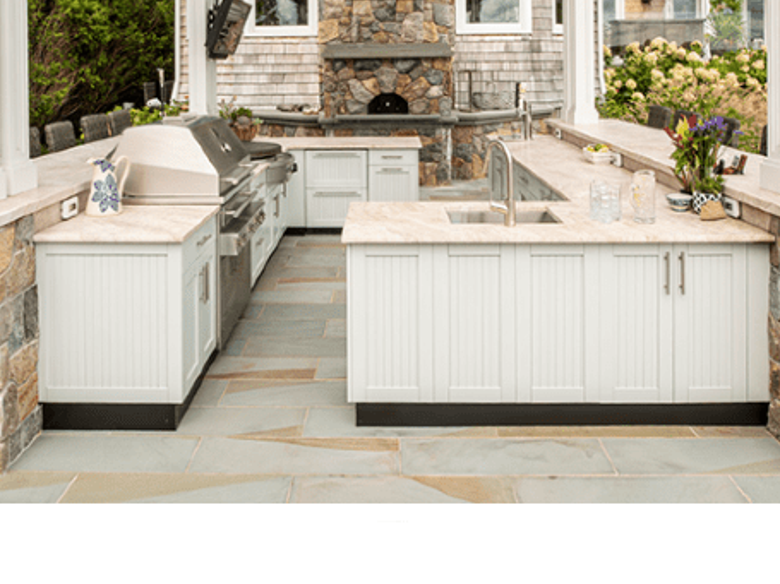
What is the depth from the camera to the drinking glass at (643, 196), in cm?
482.4
